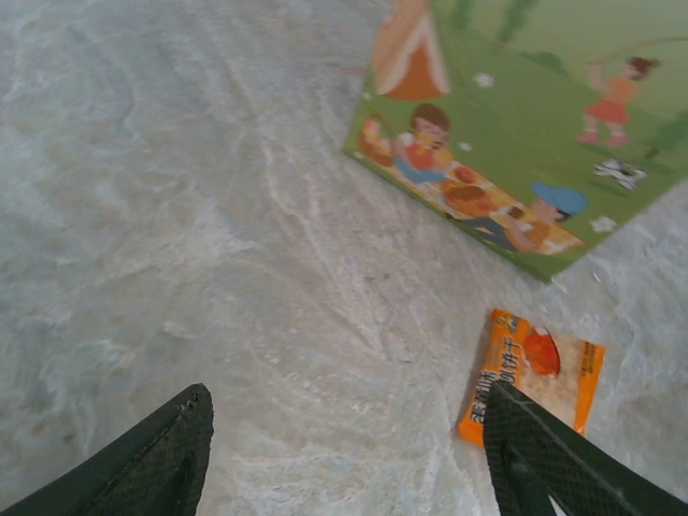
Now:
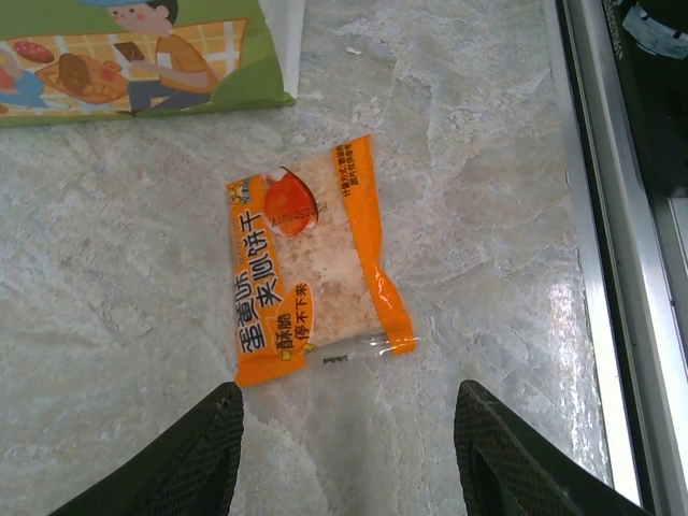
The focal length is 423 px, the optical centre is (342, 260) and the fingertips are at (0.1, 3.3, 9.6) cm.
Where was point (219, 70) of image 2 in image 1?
[543, 249]
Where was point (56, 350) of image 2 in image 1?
[343, 331]
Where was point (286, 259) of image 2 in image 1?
[524, 384]
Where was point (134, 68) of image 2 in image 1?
[502, 216]
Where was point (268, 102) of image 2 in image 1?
[537, 274]
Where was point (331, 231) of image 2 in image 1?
[563, 389]
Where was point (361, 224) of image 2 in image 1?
[584, 398]
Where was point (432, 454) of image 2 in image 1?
out of view
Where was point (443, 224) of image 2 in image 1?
[611, 425]
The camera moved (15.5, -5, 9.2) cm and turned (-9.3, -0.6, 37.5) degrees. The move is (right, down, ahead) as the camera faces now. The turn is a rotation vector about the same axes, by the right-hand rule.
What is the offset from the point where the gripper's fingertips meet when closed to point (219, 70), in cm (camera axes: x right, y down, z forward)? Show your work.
Match in image 1: (543, 249)
Lens distortion: small
Corrected for the turn = (543, 249) rotated by (9.3, 0.6, -37.5) degrees = (484, 56)
Parallax in x = 484 - 219 = 265 px
Pixels from centre = 484 - 342 = 142 px
Depth = (focal length * move right - pixels from centre * move ahead) / parallax = (423 * 15.5 - 142 * 9.2) / 265 = (6556.5 - 1306.4) / 265 = 5250.1 / 265 = 19.8 cm
Right of the camera = (x - centre x) * depth / focal length = (219 - 342) * 19.8 / 423 = -5.8 cm
Down from the camera = (y - centre y) * depth / focal length = (70 - 260) * 19.8 / 423 = -8.9 cm
From the fingertips = (right, down, depth) - fingertips = (-5.8, -8.9, 19.8) - (0.1, 3.3, 9.6) = (-5.9, -12.2, 10.2) cm
Between the fingers? no
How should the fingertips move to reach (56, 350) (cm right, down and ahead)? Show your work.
Match in image 1: (343, 331)
Lens distortion: small
Corrected for the turn = (343, 331) rotated by (9.3, 0.6, -37.5) degrees = (368, 250)
Parallax in x = 368 - 56 = 312 px
Pixels from centre = 368 - 342 = 26 px
Depth = (focal length * move right - pixels from centre * move ahead) / parallax = (423 * 15.5 - 26 * 9.2) / 312 = (6556.5 - 239.2) / 312 = 6317.3 / 312 = 20.2 cm
Right of the camera: about -13.8 cm
Down from the camera: about 4.4 cm
From the fingertips = (right, down, depth) - fingertips = (-13.8, 4.4, 20.2) - (0.1, 3.3, 9.6) = (-13.9, 1.1, 10.6) cm
Between the fingers? no
